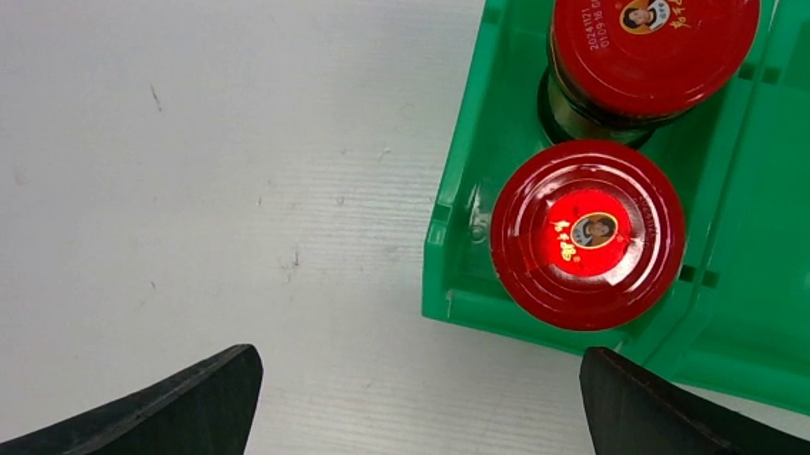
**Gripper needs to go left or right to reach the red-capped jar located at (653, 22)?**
Right

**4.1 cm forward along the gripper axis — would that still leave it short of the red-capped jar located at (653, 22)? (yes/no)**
Yes

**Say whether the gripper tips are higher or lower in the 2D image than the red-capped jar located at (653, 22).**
Lower

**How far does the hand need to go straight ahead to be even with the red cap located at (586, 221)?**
5.7 cm

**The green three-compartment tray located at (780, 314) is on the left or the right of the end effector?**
Right

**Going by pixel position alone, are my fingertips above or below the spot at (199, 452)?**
Above

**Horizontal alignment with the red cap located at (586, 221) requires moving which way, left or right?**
Right

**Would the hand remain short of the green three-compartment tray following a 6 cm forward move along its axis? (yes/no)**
Yes

